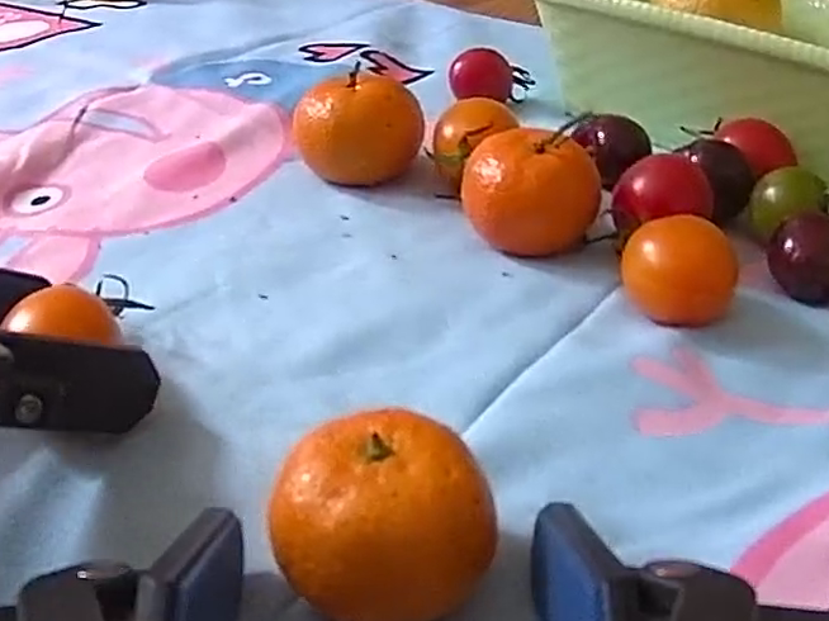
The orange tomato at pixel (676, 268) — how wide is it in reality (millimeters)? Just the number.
30

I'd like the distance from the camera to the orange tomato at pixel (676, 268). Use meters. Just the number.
0.224

